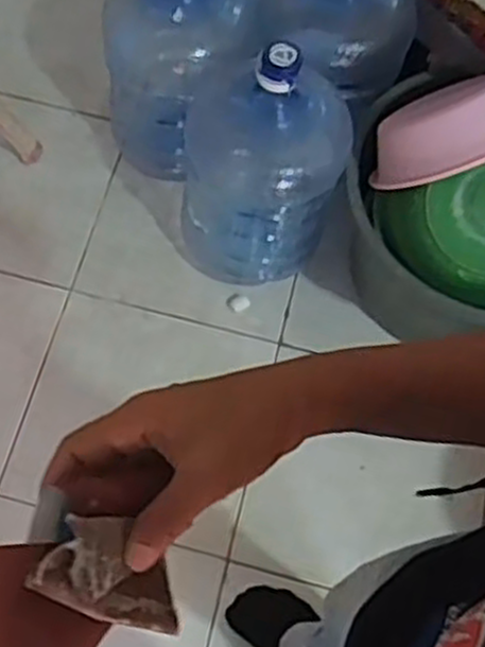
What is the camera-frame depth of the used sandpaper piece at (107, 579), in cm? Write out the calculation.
Opposite edges: (35, 567), (179, 631)
True size across the line of sight ~ 8.2 cm
Size in pixels = sqrt((179 - 35)**2 + (631 - 567)**2) = 158 px
Focal length ~ 840 px
Distance = focal length * true size / size in pixels = 840 * 8.2 / 158 = 43.6 cm
